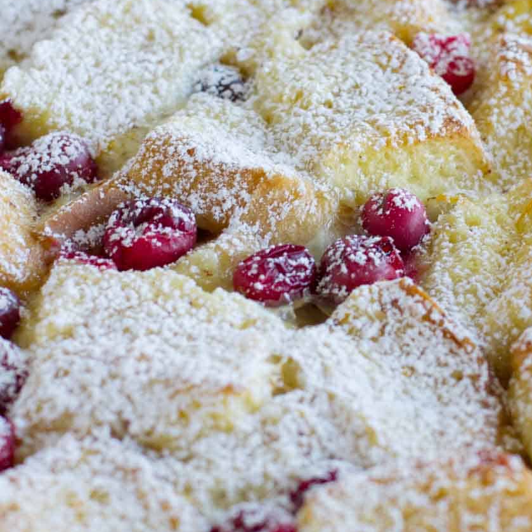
### Would you say pixel (75, 406) or pixel (470, 89) is farther from the camera?
a. pixel (470, 89) b. pixel (75, 406)
a. pixel (470, 89)

### How much distance separates the camera from pixel (282, 248)?
a. 308 millimeters b. 167 millimeters
a. 308 millimeters

### What's the spatial distance between the red cranberry at pixel (148, 233) and pixel (371, 437)?
a. 55 millimeters b. 28 millimeters
a. 55 millimeters

